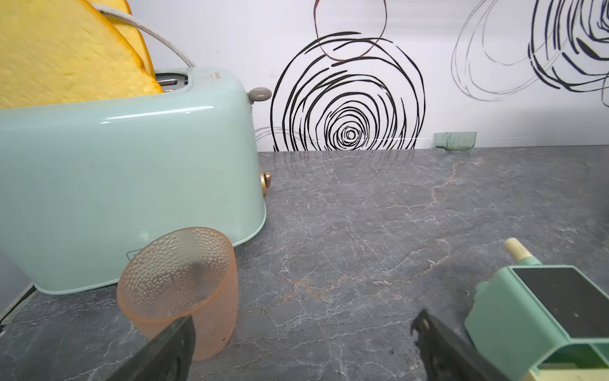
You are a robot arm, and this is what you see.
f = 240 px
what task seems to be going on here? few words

Unclear, maybe about to pick something up

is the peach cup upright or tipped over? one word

Upright

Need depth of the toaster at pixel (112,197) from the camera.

18.7 centimetres

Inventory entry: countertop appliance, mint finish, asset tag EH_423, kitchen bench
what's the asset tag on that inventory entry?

The asset tag is EH_423.

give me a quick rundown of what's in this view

A dark grey, marble-look surface holds a mint green toaster with something yellow on top, a translucent peach cup, and a small mint green object with a wooden-looking peg. The white wall behind has black swirling circles on it. Two dark gripper tips show at the bottom edge.

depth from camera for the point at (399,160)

44.7 centimetres

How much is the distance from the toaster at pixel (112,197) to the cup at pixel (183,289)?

9.1 centimetres

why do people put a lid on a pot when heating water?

A lid traps heat and steam, so the water boils faster.

